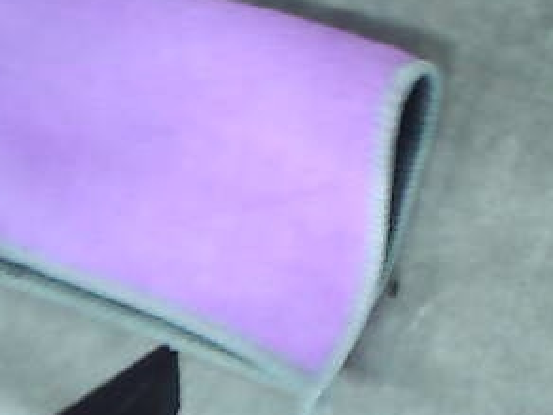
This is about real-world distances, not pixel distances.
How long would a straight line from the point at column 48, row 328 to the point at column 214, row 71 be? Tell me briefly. Around 12.2 centimeters.
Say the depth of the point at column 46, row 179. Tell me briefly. Depth: 31.8 centimeters.
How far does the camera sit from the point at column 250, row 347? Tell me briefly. Estimated at 27.5 centimeters.
